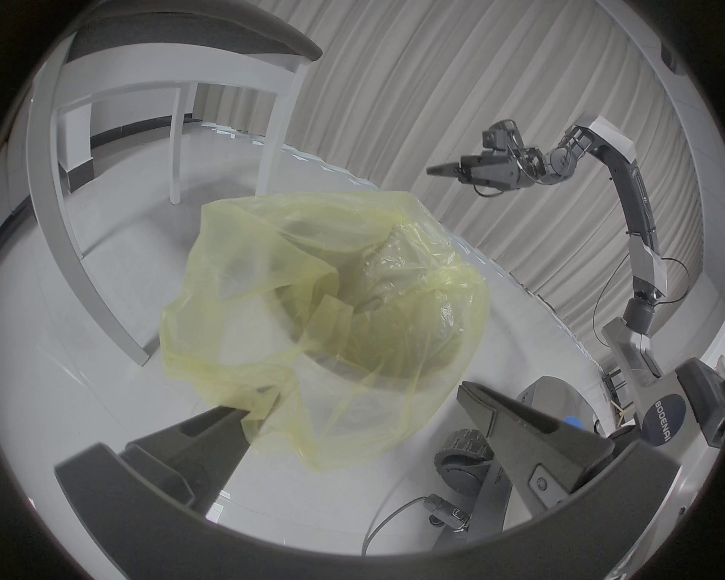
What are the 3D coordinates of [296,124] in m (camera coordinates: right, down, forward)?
(-0.445, -1.126, 1.041)

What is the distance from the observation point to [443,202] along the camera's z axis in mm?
1167

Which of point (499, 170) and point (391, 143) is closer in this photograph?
point (499, 170)

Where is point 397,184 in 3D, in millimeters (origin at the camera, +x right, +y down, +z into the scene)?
(233, -695, 1177)

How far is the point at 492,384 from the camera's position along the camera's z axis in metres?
0.514

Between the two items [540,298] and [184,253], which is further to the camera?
[540,298]

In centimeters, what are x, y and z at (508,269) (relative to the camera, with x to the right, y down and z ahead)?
(115.1, -16.0, 131.1)

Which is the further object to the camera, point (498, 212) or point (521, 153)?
point (498, 212)

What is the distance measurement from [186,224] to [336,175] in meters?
0.967

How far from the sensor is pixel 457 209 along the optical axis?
1.172 meters

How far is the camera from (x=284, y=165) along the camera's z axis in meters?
0.934

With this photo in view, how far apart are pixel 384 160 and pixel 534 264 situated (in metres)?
1.369

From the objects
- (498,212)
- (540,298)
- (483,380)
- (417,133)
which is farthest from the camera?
(540,298)

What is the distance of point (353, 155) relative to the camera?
115.0 centimetres

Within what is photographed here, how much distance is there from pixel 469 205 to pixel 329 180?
2.962 ft

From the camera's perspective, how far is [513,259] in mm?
1246

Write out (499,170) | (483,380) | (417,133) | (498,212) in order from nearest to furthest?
(499,170) < (483,380) < (417,133) < (498,212)

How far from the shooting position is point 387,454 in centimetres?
27.9

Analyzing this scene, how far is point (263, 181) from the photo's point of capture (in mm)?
316

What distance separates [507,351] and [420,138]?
3.985 ft

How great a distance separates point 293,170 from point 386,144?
2.003 ft

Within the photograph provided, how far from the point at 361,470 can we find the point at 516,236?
1568mm

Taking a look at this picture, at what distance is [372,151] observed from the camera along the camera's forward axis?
1071 millimetres
